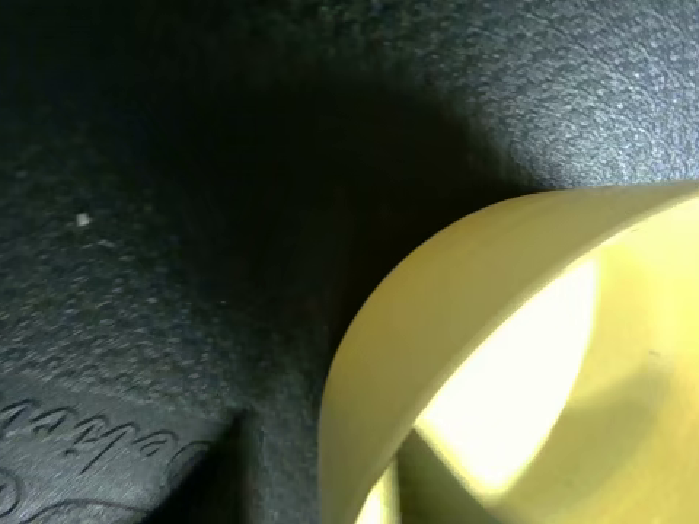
(1) Give the depth of the spot at <74, 173> relative to the camera.
Solution: 8.2 cm.
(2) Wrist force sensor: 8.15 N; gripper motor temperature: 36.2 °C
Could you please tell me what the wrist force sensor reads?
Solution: 8.15 N
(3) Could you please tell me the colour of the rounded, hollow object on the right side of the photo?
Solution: Pale yellow
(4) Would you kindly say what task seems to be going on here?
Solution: The gripper seems to be approaching or handling a hollow, rounded object, though the exact task isn't clear.
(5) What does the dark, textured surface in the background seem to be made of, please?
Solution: Black leather or textured plastic
(6) Not the pixel distance, the real one: how far is the spot at <328, 286> from the spot at <74, 173>?
Solution: 5.4 cm.
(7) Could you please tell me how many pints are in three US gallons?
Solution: There are 24 US pints in three US gallons.
